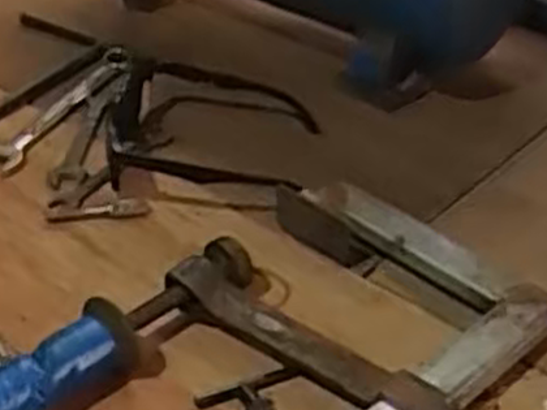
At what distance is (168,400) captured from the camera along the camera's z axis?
545mm

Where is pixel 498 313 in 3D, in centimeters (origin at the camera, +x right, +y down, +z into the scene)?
(12.6, 6.1, 57.8)

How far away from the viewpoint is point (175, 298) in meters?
0.584

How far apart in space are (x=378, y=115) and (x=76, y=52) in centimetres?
25.7

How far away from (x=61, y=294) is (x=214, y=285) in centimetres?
9.8

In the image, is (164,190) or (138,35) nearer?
(164,190)

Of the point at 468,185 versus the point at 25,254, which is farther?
the point at 468,185

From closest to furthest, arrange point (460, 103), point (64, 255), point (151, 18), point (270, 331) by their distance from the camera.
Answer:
point (270, 331) → point (64, 255) → point (460, 103) → point (151, 18)

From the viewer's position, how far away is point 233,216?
0.691m

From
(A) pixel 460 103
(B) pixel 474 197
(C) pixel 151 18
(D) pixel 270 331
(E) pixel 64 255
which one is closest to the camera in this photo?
(D) pixel 270 331

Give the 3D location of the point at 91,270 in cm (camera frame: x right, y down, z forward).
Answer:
(-11.3, 4.0, 62.8)

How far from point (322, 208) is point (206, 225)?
80mm

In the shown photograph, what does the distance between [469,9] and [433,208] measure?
0.577 ft

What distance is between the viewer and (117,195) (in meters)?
0.689

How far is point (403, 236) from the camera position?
0.630 metres

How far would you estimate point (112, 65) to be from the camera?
32.72 inches

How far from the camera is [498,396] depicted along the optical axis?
1.822 feet

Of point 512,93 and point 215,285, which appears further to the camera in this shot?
point 512,93

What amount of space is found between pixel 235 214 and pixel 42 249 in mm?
131

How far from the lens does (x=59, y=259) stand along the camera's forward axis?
0.643m

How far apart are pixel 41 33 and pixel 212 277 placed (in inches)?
15.65

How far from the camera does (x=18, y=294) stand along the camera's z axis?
0.613 metres

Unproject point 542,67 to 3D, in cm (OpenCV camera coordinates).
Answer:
(22.5, -11.5, 85.6)
